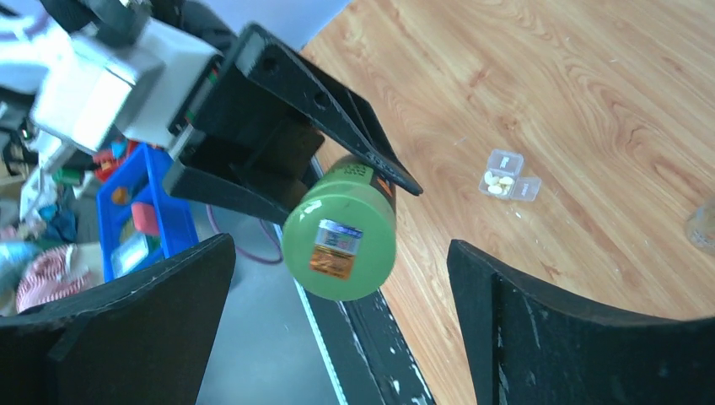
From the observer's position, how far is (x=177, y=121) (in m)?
0.187

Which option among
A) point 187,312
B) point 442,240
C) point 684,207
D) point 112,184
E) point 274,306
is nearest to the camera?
point 187,312

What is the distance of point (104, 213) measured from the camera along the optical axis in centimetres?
82.7

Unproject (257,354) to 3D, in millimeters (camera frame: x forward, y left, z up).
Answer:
(604, 162, -259)

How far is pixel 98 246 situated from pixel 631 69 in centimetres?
159.7

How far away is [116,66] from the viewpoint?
0.131m

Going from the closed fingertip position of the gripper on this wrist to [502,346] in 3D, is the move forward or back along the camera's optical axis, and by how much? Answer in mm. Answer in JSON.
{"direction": "back", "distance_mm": 58}

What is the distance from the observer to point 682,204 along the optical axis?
1.219 ft

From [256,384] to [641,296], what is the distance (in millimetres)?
546

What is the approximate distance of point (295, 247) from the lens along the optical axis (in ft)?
0.511

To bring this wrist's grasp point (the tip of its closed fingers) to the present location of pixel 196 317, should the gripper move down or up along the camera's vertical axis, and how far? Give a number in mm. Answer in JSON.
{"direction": "down", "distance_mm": 19}

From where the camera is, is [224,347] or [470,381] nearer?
[470,381]

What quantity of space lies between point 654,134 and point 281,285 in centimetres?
55.1

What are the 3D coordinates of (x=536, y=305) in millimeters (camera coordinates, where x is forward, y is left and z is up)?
(77, -39, -23)

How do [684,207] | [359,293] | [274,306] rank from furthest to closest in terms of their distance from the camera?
1. [274,306]
2. [684,207]
3. [359,293]

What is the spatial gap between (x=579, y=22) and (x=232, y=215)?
0.651 metres

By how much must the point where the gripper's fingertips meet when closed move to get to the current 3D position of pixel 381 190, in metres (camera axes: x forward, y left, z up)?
(0.030, -0.020, 0.023)

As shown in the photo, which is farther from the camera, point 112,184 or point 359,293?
point 112,184

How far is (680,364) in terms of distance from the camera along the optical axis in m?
0.046

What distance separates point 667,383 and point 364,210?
0.109m

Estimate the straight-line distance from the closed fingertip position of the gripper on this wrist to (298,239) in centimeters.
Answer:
1.8

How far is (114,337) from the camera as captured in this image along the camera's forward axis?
0.252 feet

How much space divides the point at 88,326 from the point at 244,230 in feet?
2.113

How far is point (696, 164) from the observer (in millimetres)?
374

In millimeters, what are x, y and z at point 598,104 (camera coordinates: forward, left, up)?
(435, -296, 117)

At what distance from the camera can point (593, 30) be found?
1.504 ft
